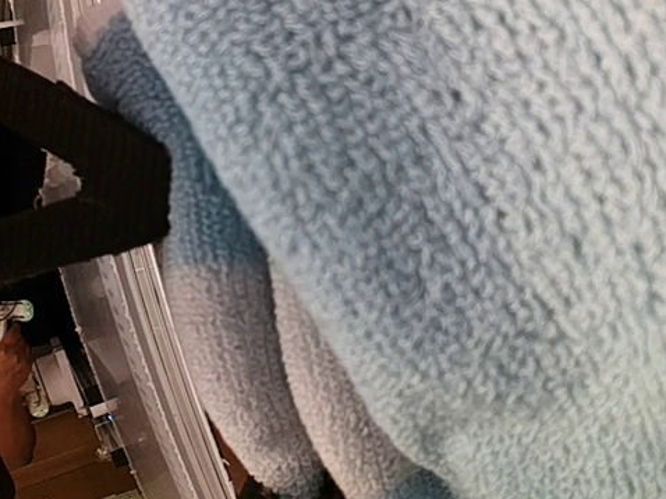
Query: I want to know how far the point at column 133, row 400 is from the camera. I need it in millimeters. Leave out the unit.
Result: 338
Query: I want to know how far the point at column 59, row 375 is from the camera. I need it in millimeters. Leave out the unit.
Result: 809
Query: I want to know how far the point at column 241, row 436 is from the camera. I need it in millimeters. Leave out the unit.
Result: 79
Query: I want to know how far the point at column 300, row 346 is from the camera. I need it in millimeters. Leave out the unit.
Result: 72
